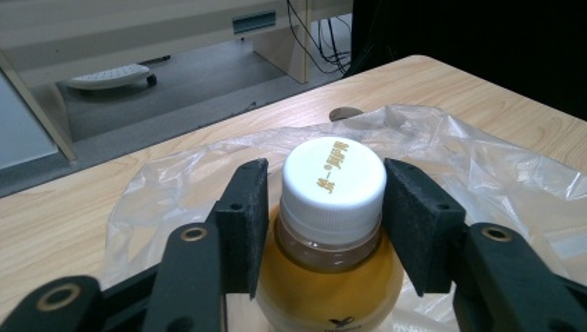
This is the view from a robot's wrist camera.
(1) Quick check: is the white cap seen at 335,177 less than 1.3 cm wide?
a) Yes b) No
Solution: b)
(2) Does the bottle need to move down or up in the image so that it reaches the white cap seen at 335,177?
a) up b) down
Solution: a)
